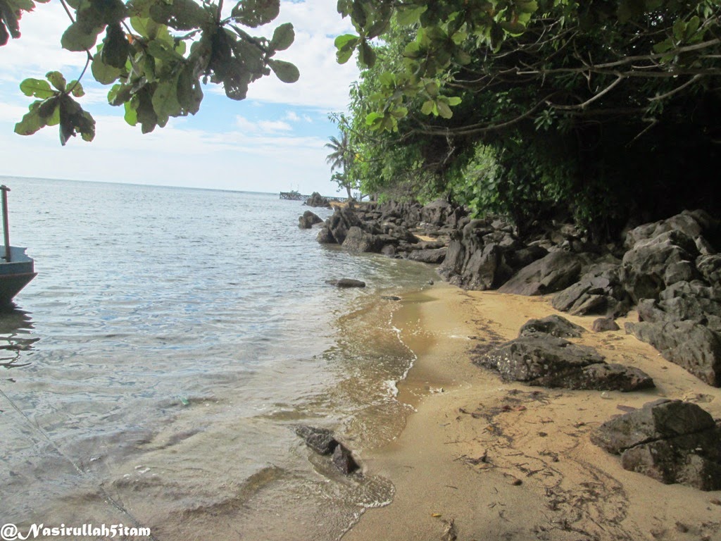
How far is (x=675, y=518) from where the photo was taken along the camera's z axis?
279 centimetres

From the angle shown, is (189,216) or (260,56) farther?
(189,216)

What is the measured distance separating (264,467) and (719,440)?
3200 mm

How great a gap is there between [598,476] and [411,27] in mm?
8066

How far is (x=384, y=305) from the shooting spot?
10.9 metres

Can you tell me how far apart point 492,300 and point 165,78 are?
9.71m

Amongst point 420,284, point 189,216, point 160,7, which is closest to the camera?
point 160,7

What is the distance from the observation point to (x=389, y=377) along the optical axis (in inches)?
233

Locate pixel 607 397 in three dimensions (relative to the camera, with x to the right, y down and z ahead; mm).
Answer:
(2356, 1213, 4605)

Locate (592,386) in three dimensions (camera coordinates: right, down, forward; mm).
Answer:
(2316, 1156, 4816)

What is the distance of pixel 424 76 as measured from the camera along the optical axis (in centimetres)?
308

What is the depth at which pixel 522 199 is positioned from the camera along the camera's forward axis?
1473 cm

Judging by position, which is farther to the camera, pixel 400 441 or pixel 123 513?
pixel 400 441

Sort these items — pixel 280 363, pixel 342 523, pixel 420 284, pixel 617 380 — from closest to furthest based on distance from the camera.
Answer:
pixel 342 523 < pixel 617 380 < pixel 280 363 < pixel 420 284

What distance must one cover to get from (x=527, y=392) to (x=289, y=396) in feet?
8.26

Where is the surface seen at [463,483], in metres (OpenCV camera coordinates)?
(0.71, 1.46, 3.32)

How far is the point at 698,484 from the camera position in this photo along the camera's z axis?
301 centimetres

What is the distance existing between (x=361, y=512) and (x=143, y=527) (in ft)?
4.44

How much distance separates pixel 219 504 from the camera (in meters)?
3.23

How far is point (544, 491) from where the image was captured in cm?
317

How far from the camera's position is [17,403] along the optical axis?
4.87 meters

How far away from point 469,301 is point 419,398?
5.83m

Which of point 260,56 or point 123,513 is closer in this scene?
point 260,56
